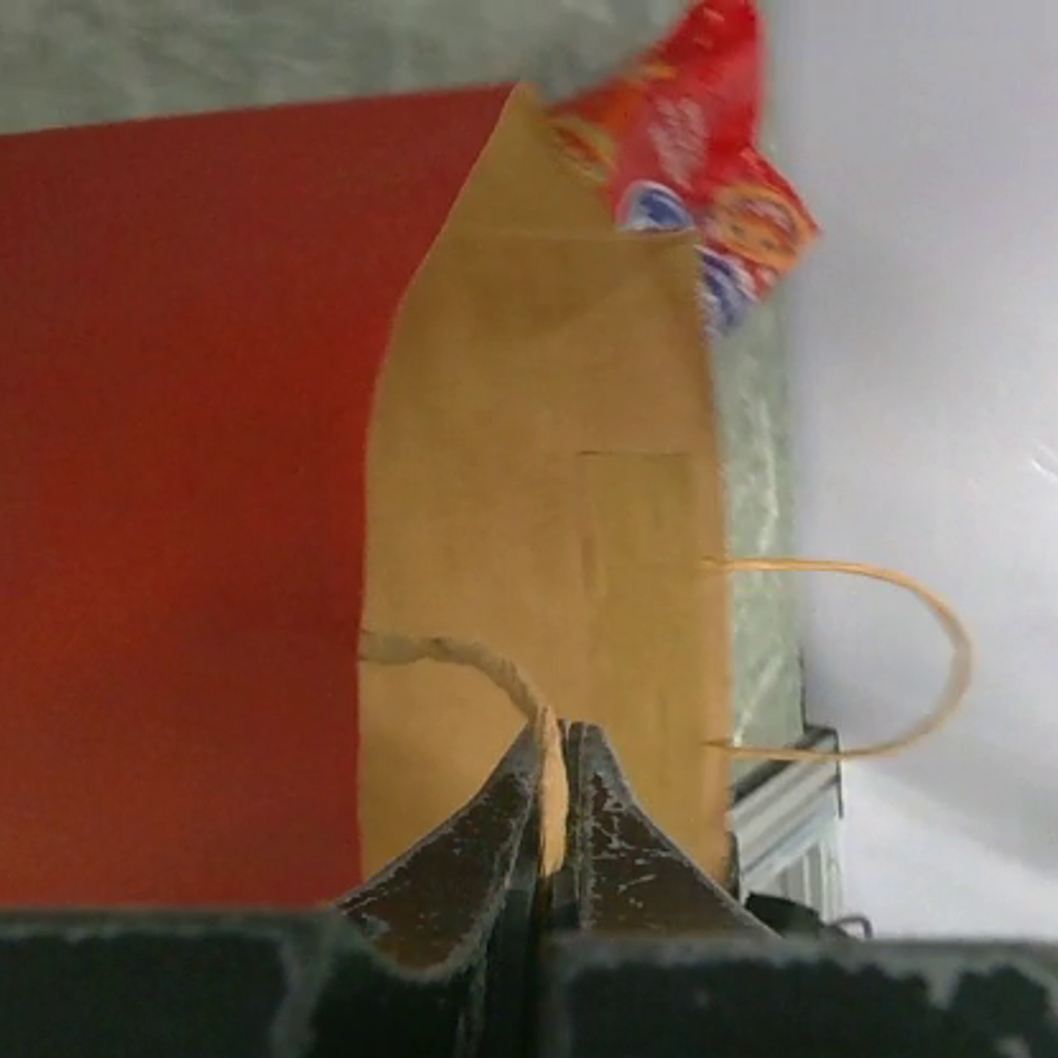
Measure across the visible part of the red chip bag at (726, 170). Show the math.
True size ≈ 15.2 cm
Edge pixels: (641, 54), (795, 264)
Size in the image = √((795 - 641)² + (264 - 54)²) = 260 px
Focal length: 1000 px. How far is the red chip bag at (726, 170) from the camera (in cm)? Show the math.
Distance from the camera = focal length × true size / size in the image = 1000 × 15.2 / 260 = 58.5 cm
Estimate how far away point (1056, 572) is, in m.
0.788
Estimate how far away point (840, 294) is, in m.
0.836
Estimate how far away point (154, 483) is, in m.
0.111
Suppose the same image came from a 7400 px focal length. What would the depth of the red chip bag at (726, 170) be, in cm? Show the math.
Distance from the camera = focal length × true size / size in the image = 7400 × 15.2 / 260 = 432.6 cm
